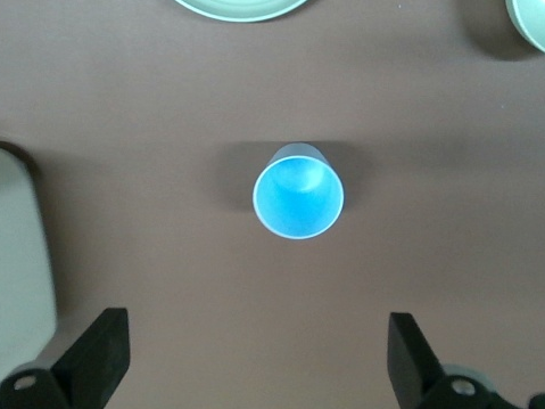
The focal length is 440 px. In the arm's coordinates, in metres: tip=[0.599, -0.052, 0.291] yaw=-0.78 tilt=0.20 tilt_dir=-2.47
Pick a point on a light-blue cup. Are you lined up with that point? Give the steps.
Light-blue cup: pixel (299, 189)
Spot straight below the gripper: (281, 155)
Offset right in the picture ≈ 0.017 m
Offset up in the picture ≈ -0.045 m
Picture right, in the arm's axes = (cos(yaw), sin(yaw)) = (cos(-0.78), sin(-0.78)) = (0.711, -0.703)
Picture up, in the arm's axes = (-sin(yaw), cos(yaw)) = (0.703, 0.711)
Move = offset right · picture right + offset up · picture up = 0.017 · (0.711, -0.703) + (-0.045) · (0.703, 0.711) = (-0.020, -0.044) m
New position = tip + move = (0.599, -0.052) + (-0.020, -0.044) = (0.579, -0.096) m
Distance to move = √((-0.020)² + (-0.044)²) = 0.048 m
Lined up (within 0.02 m)? 0.048 ≥ 0.02, so no
